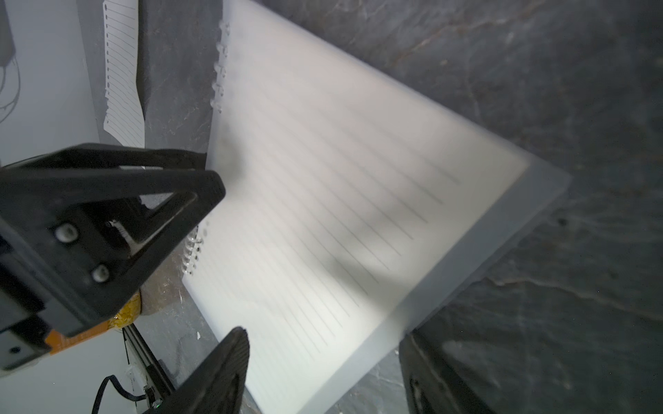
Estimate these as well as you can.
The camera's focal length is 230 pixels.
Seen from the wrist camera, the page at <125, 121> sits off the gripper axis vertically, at 4 cm up.
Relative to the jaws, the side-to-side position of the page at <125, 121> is 26 cm to the left.
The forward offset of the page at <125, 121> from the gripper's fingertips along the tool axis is 25 cm.
